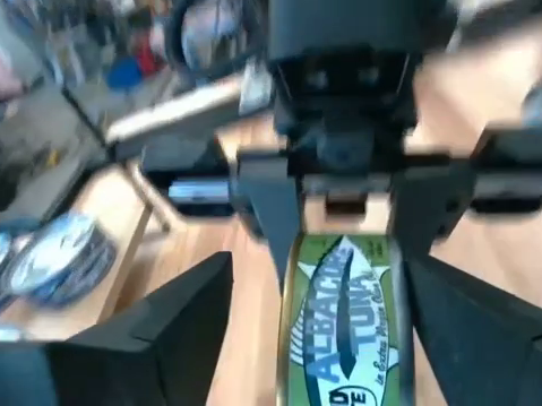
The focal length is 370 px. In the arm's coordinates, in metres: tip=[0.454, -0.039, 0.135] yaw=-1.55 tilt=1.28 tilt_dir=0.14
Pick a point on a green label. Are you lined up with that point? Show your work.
Green label: pixel (343, 322)
Where the gripper would land if it went straight down: (322, 269)
Error right in the image ~ 0.004 m
Error up in the image ~ -0.017 m
Image right, in the arm's axes = (cos(yaw), sin(yaw)) = (cos(-1.55), sin(-1.55)) = (0.021, -1.000)
Image up, in the arm's axes = (-sin(yaw), cos(yaw)) = (1.000, 0.021)
Move = error right * image right + error up * image up = 0.004 * (0.021, -1.000) + (-0.017) * (1.000, 0.021) = (-0.017, -0.004) m
Goal = tip + move = (0.454, -0.039) + (-0.017, -0.004) = (0.437, -0.043) m
Distance to move = sqrt((-0.017)**2 + (-0.004)**2) = 0.017 m
Lined up (within 0.02 m)? 0.017 < 0.02, so yes
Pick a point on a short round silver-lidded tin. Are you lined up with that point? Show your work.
Short round silver-lidded tin: pixel (61, 265)
Where the gripper would land if it went straight down: (322, 269)
Error right in the image ~ -0.228 m
Error up in the image ~ 0.127 m
Image right, in the arm's axes = (cos(yaw), sin(yaw)) = (cos(-1.55), sin(-1.55)) = (0.021, -1.000)
Image up, in the arm's axes = (-sin(yaw), cos(yaw)) = (1.000, 0.021)
Move = error right * image right + error up * image up = -0.228 * (0.021, -1.000) + 0.127 * (1.000, 0.021) = (0.122, 0.231) m
Goal = tip + move = (0.454, -0.039) + (0.122, 0.231) = (0.576, 0.192) m
Distance to move = sqrt(0.122**2 + 0.231**2) = 0.261 m
Lined up (within 0.02 m)? 0.261 >= 0.02, so no
